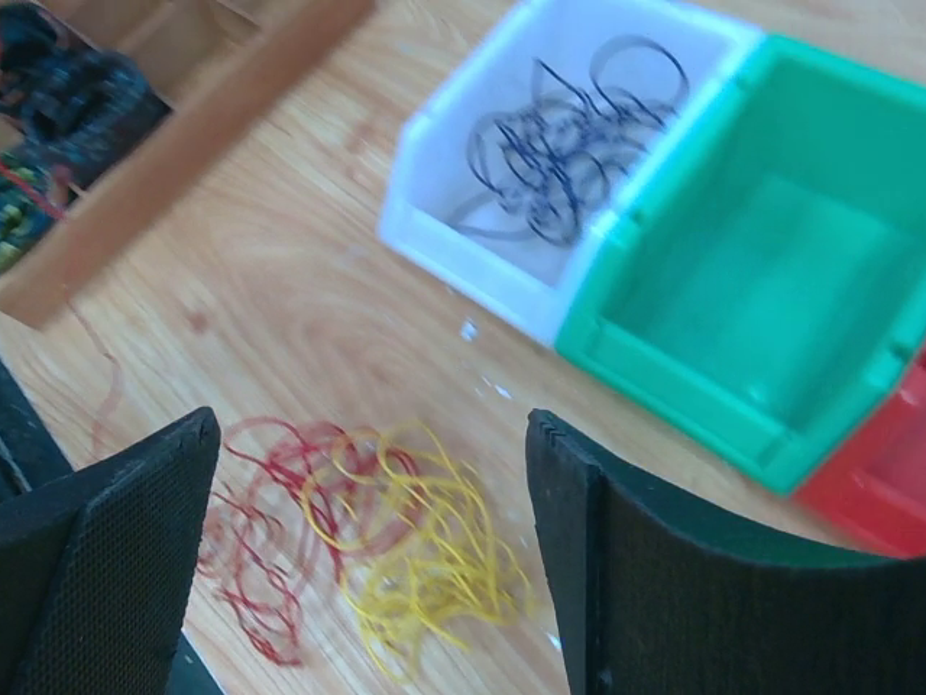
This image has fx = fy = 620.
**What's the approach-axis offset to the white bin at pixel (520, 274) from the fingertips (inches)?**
Approximately 5.9in

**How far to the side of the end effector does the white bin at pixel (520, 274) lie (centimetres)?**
Right 6.8cm

